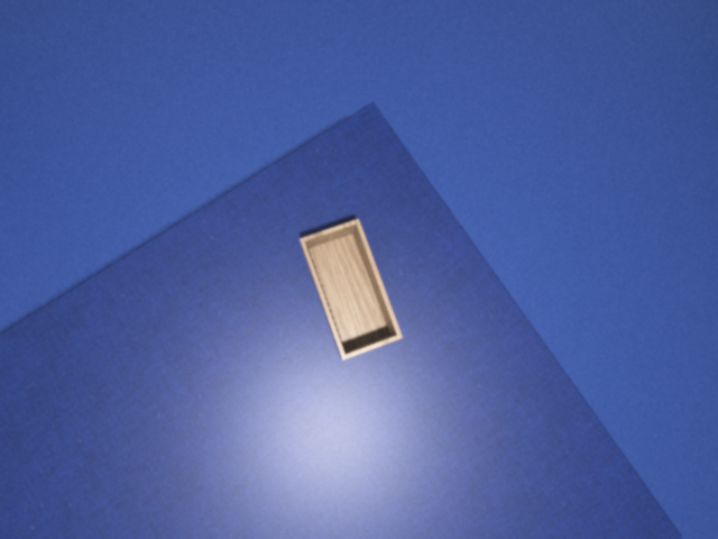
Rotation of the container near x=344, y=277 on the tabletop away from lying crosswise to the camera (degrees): 70
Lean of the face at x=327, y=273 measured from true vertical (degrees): 90
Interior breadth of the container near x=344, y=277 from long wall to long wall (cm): 7
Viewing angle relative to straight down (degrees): 9
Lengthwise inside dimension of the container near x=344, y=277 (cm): 14
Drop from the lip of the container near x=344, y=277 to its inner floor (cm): 6
